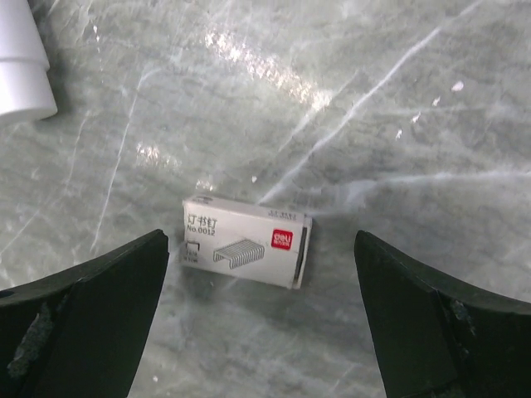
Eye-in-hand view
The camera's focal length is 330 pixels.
Looking at the image, how far left or right of the fingertips is the small grey-white box at <246, 241> (centimetres)? Just the number. Count right as positive.

-0.6

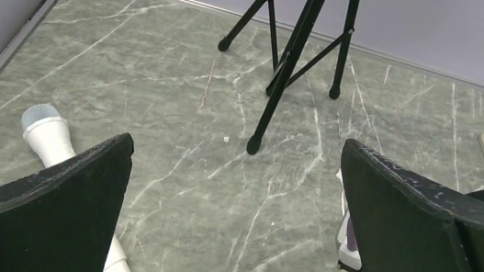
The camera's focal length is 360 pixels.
Looking at the image, how far left or right of the fingertips is the white cylinder at <58, 146> (centimetres)? Just the number. Count right as positive.

-21.7

